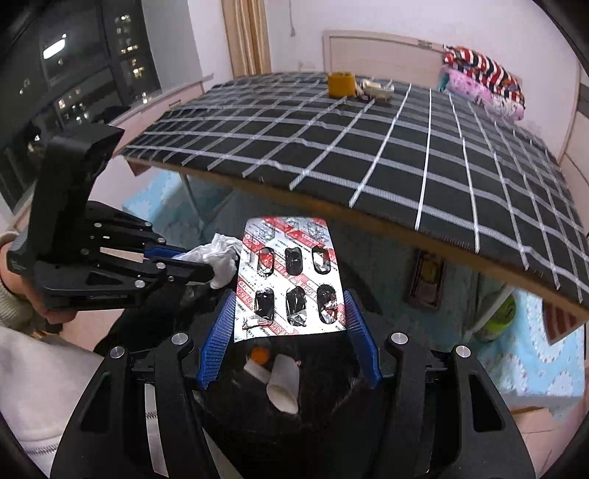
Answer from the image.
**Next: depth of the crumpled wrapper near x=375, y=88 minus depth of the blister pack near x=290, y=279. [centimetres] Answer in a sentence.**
The crumpled wrapper near x=375, y=88 is 17 centimetres farther back.

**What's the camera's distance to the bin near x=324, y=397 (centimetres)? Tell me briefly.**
Estimated at 20 centimetres.

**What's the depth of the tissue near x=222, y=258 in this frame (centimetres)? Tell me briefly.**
Depth: 18 centimetres.

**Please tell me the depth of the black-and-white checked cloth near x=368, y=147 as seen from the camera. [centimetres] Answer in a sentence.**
The camera is 21 centimetres from the black-and-white checked cloth near x=368, y=147.

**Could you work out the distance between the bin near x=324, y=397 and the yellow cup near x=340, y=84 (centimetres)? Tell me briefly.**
45 centimetres or so.

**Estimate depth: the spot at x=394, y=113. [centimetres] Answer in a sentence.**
The camera is 27 centimetres from the spot at x=394, y=113.

